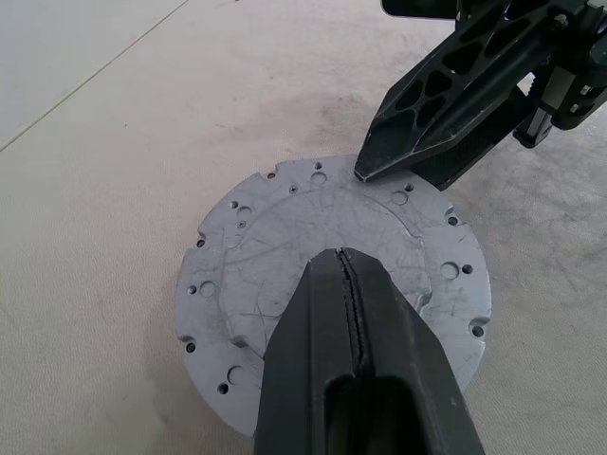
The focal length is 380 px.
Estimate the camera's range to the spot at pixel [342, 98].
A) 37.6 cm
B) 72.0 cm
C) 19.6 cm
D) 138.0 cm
C
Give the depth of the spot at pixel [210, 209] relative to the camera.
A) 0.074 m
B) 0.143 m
B
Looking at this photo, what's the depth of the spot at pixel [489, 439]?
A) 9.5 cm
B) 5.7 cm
A
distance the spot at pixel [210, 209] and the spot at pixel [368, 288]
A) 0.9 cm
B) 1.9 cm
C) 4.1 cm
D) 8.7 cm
D
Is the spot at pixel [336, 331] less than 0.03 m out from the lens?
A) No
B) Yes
A
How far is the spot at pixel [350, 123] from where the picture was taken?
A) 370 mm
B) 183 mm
B
